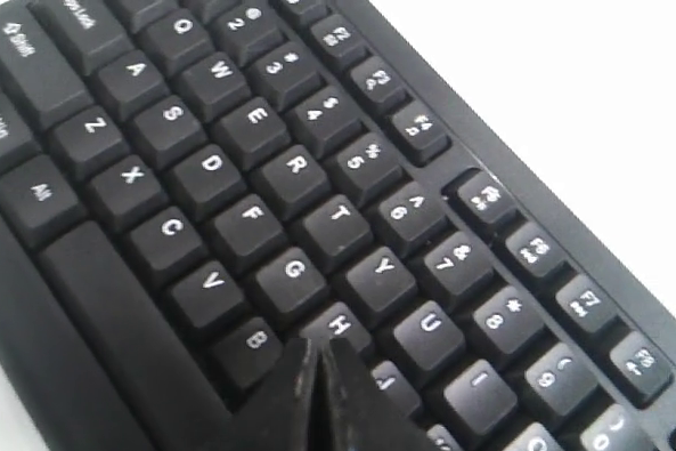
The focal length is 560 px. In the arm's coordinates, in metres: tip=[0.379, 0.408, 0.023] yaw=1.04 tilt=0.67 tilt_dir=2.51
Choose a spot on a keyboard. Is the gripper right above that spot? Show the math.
Keyboard: at (193, 183)
Where the gripper would land: (311, 411)
Gap right in the image ≈ -0.033 m
Gap up in the image ≈ 0.057 m
Image right, in the arm's axes = (cos(yaw), sin(yaw)) = (cos(1.04), sin(1.04)) = (0.506, 0.862)
Image up, in the arm's axes = (-sin(yaw), cos(yaw)) = (-0.862, 0.506)
Move = gap right · image right + gap up · image up = -0.033 · (0.506, 0.862) + 0.057 · (-0.862, 0.506) = (-0.066, 0.000) m
New position = tip + move = (0.379, 0.408) + (-0.066, 0.000) = (0.313, 0.408) m
Distance to move = √((-0.066)² + 0.000²) = 0.066 m
Lined up (within 0.02 m)? 0.066 ≥ 0.02, so no
